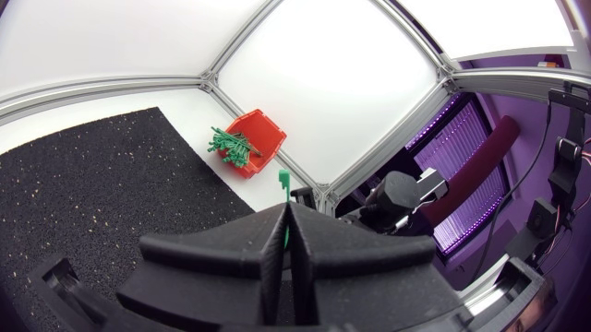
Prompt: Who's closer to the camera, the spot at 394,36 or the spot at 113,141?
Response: The spot at 113,141

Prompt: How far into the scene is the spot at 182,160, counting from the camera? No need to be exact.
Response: 17 inches

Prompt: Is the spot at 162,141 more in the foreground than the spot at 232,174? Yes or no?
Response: Yes

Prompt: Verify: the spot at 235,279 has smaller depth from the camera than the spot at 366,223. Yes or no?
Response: Yes

